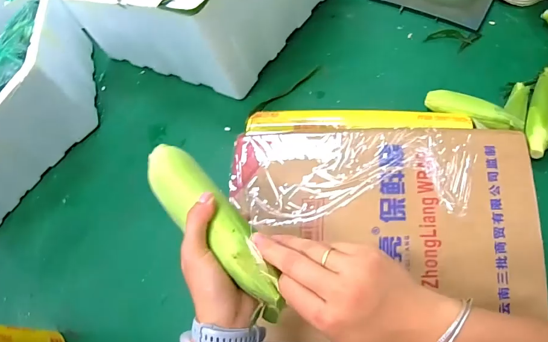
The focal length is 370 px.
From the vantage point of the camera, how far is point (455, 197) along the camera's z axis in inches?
17.38

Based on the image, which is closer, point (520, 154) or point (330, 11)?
point (520, 154)

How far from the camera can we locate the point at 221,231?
0.301 metres

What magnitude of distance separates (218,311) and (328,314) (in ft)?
0.324

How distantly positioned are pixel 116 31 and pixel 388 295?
3.130ft

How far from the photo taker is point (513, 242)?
389mm

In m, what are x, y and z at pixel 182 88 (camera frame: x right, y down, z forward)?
(-0.248, -0.215, 0.940)

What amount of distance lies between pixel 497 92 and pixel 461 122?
0.613 feet

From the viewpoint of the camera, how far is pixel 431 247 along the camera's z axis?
1.391 ft

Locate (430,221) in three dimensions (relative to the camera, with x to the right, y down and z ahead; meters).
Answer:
(0.198, 0.063, 0.438)

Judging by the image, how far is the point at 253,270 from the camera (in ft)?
0.923

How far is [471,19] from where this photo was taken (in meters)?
0.809

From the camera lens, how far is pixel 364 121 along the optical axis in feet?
2.114

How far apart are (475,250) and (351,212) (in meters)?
0.170

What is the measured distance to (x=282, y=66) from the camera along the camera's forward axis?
34.80 inches

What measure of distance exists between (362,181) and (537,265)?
0.258 metres

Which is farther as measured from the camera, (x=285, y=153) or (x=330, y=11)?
(x=330, y=11)

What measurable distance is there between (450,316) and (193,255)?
206 mm

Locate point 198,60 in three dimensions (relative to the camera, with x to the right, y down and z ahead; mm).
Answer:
(-176, -242, 786)

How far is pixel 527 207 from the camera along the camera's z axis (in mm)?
402
